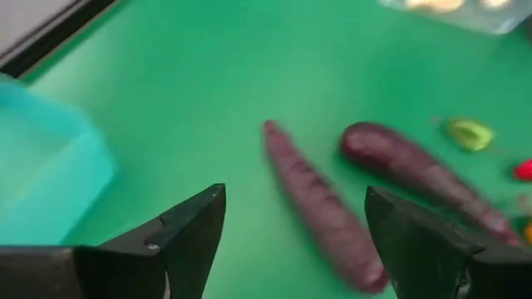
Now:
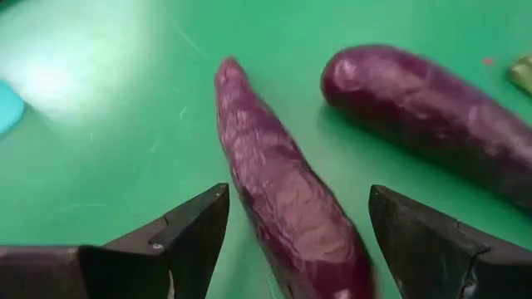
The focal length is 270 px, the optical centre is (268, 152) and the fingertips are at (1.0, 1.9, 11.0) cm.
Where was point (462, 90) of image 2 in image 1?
[427, 158]
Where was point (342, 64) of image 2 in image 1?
[354, 134]
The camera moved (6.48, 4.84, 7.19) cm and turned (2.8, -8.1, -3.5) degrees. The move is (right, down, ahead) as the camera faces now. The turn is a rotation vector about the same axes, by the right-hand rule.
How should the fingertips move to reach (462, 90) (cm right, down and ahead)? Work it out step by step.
In image 1: (427, 158)
Lens distortion: small
With the camera's turn undone = (427, 158) rotated by (-2.8, 8.1, 3.5) degrees = (483, 185)
Shift in y = 185 - 90 = 95 px
Pixels from centre = 185 - 152 = 33 px
Depth = (focal length * move down - pixels from centre * move ahead) / shift = (270 * 4.84 - 33 * 7.19) / 95 = (1306.8 - 237.27) / 95 = 1069.53 / 95 = 11.3 cm
Right of the camera = (x - centre x) * depth / focal length = (462 - 268) * 11.3 / 270 = 8.1 cm
Down from the camera = (y - centre y) * depth / focal length = (90 - 152) * 11.3 / 270 = -2.6 cm
Offset = (right, down, depth) - fingertips = (8.1, -2.6, 11.3) - (1.0, 1.9, 11.0) = (7.1, -4.5, 0.3) cm
Between the fingers? no
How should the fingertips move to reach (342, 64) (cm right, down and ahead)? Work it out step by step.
In image 1: (354, 134)
Lens distortion: small
With the camera's turn undone = (354, 134) rotated by (-2.8, 8.1, 3.5) degrees = (399, 153)
Shift in y = 153 - 64 = 89 px
Pixels from centre = 153 - 152 = 1 px
Depth = (focal length * move down - pixels from centre * move ahead) / shift = (270 * 4.84 - 1 * 7.19) / 89 = (1306.8 - 7.19) / 89 = 1299.61 / 89 = 14.6 cm
Right of the camera = (x - centre x) * depth / focal length = (342 - 268) * 14.6 / 270 = 4.0 cm
Down from the camera = (y - centre y) * depth / focal length = (64 - 152) * 14.6 / 270 = -4.8 cm
Offset = (right, down, depth) - fingertips = (4.0, -4.8, 14.6) - (1.0, 1.9, 11.0) = (3.0, -6.7, 3.6) cm
Between the fingers? no
